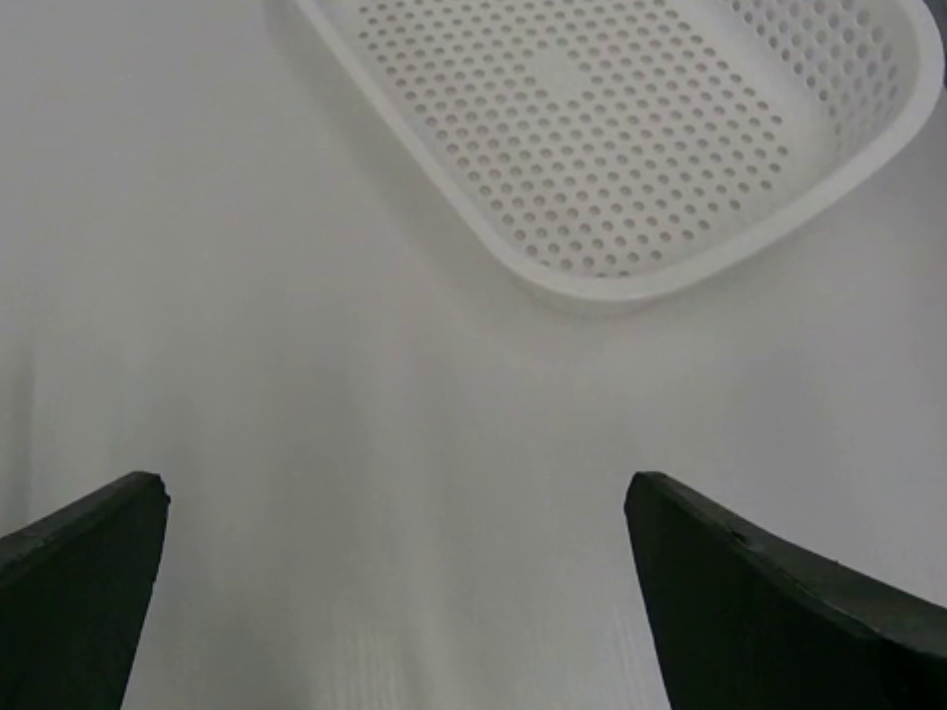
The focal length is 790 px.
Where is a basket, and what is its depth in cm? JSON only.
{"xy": [614, 75], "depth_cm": 46.9}
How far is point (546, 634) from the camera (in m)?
0.380
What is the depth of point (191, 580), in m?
0.414
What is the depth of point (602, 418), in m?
0.409
